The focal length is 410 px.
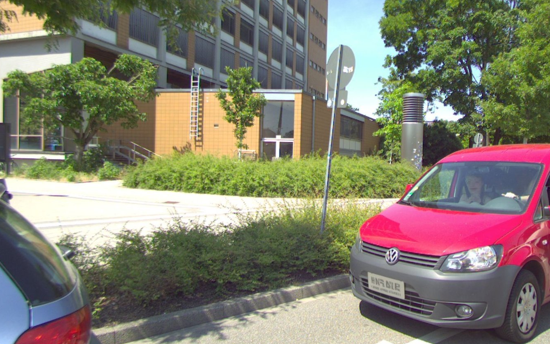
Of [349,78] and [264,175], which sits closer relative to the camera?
[349,78]

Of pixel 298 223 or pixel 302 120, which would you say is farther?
pixel 302 120

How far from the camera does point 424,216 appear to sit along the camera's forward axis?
3.89 meters

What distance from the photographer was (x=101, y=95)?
66.9 ft

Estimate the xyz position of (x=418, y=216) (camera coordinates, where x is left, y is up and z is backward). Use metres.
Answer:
(-1.44, -0.43, -3.96)

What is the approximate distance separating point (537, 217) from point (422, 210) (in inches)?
42.6

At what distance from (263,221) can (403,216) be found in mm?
2432

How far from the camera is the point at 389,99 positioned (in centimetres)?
2206

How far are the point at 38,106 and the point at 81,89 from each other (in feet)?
7.64

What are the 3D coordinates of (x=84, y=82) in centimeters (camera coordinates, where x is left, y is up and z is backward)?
(908, 415, -2051)

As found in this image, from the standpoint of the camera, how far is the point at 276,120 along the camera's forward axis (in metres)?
25.9

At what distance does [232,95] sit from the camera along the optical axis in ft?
57.9

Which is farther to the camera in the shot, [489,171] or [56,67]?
[56,67]

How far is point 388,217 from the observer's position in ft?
13.7

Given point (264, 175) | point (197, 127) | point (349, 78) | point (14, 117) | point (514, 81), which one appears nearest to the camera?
point (349, 78)

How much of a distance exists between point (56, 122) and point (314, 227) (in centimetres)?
1933

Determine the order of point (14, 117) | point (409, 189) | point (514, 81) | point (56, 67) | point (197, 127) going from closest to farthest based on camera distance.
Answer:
point (409, 189) → point (514, 81) → point (56, 67) → point (197, 127) → point (14, 117)

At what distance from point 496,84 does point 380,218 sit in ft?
26.9

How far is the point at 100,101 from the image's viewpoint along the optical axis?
68.3ft

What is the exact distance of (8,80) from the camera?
2020cm

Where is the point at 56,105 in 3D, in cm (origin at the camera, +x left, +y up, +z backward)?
(1071, 315, -2117)

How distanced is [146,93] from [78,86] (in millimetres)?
3045

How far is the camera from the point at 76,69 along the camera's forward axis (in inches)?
867
